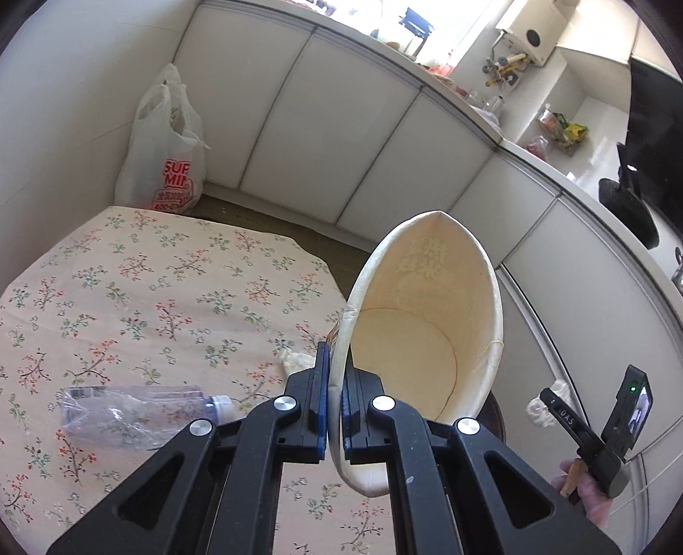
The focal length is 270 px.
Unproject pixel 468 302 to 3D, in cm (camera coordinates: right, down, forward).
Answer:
(7.5, 1.4, 14.7)

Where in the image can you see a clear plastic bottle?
(133,416)

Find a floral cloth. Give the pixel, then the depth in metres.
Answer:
[133,297], 0.282 metres

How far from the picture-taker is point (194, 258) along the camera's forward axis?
0.387 metres

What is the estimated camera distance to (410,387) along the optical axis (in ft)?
0.483

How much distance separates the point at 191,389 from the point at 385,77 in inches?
37.90

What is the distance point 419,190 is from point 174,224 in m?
0.898

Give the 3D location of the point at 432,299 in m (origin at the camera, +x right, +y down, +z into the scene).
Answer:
(0.055, 0.013, 0.157)

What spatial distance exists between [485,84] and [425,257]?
171.0 centimetres

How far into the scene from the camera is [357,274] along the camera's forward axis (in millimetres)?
1081

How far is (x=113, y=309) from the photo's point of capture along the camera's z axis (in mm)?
254

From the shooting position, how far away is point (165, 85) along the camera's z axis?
1.593 ft

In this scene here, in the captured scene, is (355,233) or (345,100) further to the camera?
(355,233)

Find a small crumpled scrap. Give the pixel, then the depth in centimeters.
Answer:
[295, 361], 33.1 centimeters

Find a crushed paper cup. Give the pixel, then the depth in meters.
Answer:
(422,319), 0.157 meters

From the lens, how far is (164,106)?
49.8 centimetres

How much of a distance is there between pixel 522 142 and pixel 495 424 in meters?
1.386

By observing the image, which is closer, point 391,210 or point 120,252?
point 120,252

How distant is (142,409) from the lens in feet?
0.662

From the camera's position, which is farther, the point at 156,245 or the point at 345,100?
the point at 345,100

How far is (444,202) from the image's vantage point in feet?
3.500
